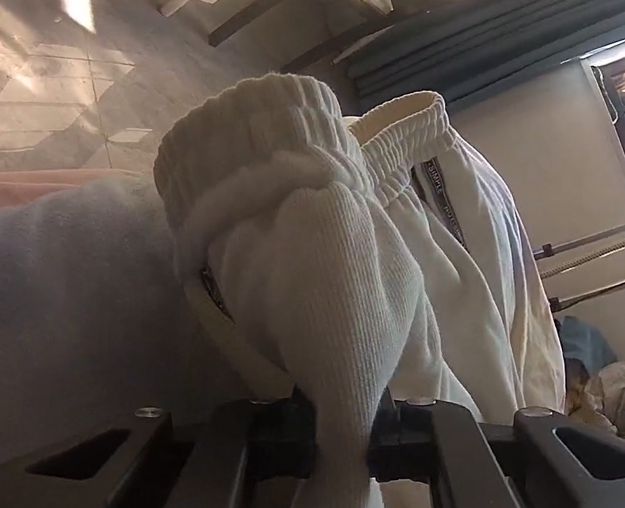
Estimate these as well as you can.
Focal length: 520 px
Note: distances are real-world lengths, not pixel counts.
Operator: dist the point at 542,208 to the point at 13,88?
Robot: The point at 13,88 lies at a distance from the point at 542,208 of about 158.0 centimeters.
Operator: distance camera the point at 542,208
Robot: In camera coordinates, the point at 542,208 has a depth of 166.3 centimeters.
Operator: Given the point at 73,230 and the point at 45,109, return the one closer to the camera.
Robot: Of the point at 73,230 and the point at 45,109, the lower depth value goes to the point at 73,230.
